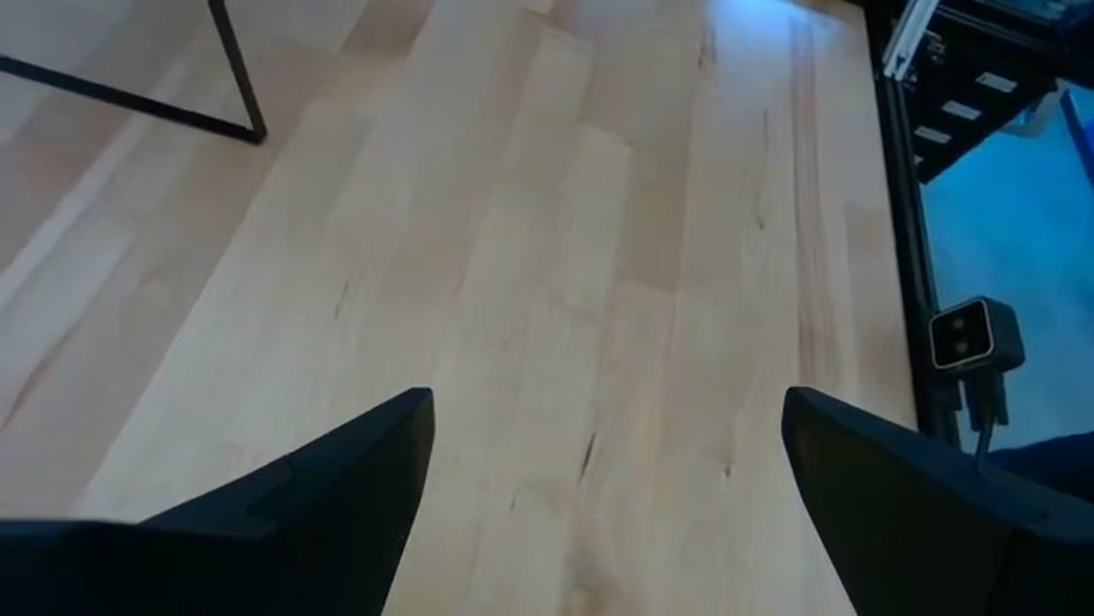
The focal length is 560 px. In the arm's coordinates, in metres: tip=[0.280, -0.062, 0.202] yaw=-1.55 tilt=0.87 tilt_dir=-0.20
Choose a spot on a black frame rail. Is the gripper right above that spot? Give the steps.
Black frame rail: pixel (248, 134)
Going straight down, the gripper lands at: (474, 534)
Offset right in the image ≈ -0.166 m
Offset up in the image ≈ 0.241 m
Image right, in the arm's axes = (cos(yaw), sin(yaw)) = (cos(-1.55), sin(-1.55)) = (0.021, -1.000)
Image up, in the arm's axes = (-sin(yaw), cos(yaw)) = (1.000, 0.021)
Move = offset right * image right + offset up * image up = -0.166 * (0.021, -1.000) + 0.241 * (1.000, 0.021) = (0.238, 0.171) m
New position = tip + move = (0.280, -0.062) + (0.238, 0.171) = (0.518, 0.109) m
Length of the move = sqrt(0.238^2 + 0.171^2) = 0.293 m
Lined up (within 0.02 m)? 0.293 >= 0.02, so no
